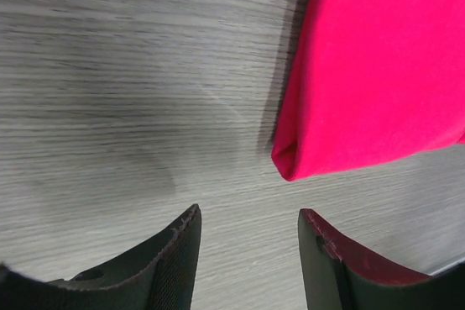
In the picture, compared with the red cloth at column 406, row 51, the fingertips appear lower.
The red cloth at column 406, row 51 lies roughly 0.119 metres from the fingertips.
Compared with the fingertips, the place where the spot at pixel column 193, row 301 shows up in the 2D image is lower.
